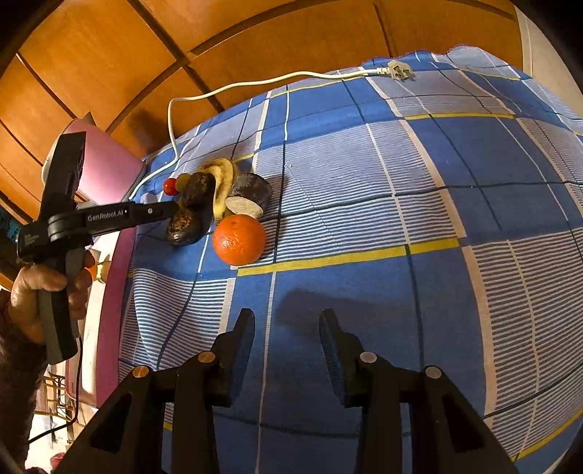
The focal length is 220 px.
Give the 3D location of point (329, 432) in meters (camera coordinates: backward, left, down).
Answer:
(-0.092, -0.023, 0.097)

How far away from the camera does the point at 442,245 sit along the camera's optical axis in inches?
4.65

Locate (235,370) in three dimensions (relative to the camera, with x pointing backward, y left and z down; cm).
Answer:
(-7.4, 1.9, 4.3)

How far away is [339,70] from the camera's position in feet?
0.966

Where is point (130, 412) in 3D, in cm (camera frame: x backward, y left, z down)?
(-4.2, 4.6, 4.7)

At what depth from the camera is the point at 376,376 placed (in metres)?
0.066

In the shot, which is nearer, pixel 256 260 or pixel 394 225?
pixel 394 225

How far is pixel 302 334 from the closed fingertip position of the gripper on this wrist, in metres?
0.014

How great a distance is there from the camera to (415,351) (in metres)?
0.098

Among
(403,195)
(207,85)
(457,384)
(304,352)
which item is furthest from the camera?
(207,85)

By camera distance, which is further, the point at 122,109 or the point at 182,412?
the point at 122,109

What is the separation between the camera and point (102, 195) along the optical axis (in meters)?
0.349

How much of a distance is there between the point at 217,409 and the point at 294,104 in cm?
36.5

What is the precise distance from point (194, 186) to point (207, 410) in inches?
8.61

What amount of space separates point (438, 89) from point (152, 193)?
46.6 centimetres

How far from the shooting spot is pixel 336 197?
6.71 inches

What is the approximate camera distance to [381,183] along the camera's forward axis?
6.24 inches

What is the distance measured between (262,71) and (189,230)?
359mm

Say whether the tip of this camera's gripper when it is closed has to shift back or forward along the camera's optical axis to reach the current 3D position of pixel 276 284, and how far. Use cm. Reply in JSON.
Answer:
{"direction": "forward", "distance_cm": 2.5}

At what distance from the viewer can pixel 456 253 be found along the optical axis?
111 mm

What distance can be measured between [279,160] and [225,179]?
0.061m

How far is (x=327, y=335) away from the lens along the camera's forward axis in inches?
3.83

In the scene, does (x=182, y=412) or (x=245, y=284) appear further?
(x=245, y=284)

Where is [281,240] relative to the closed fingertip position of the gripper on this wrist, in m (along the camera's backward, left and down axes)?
(-0.043, 0.006, -0.048)

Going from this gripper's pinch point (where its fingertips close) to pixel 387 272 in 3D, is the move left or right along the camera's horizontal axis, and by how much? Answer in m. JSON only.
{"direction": "right", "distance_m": 0.060}

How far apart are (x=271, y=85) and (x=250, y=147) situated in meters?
0.204

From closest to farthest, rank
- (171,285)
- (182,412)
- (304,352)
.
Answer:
(182,412)
(304,352)
(171,285)
